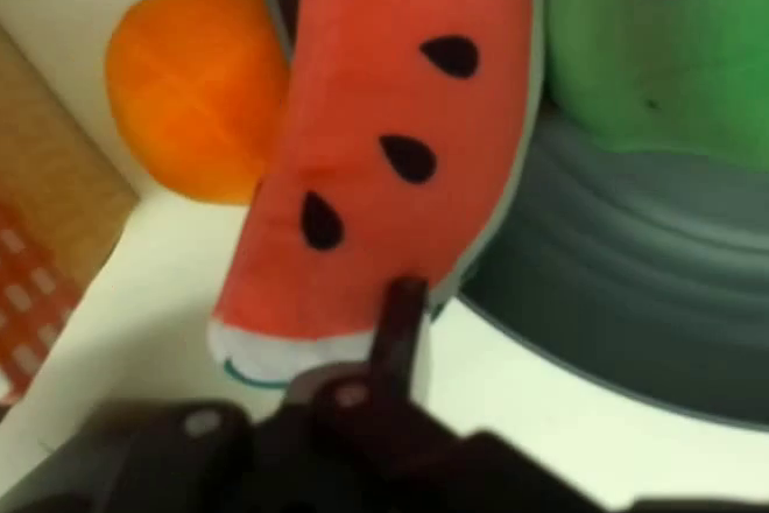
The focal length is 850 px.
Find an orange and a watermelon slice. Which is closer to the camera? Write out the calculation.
Orange: at (204, 88), depth ≈ 19.4 cm
Watermelon slice: at (403, 75), depth ≈ 15.9 cm
Compare the depths: 15.9 < 19.4
Closer: watermelon slice
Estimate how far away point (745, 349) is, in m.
0.220
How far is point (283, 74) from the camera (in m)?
0.197
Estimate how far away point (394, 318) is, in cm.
13.8
